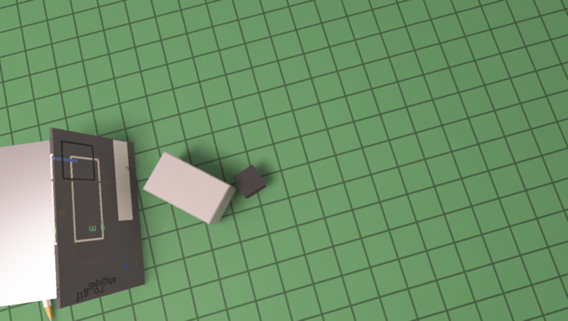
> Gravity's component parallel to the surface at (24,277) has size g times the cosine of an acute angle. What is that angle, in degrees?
90
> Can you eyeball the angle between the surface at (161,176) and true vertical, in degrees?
90
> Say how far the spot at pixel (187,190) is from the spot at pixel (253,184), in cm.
6.6
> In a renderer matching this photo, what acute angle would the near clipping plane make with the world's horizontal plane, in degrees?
10
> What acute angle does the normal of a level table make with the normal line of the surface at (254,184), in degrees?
0
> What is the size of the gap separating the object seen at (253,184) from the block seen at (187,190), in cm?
0.4
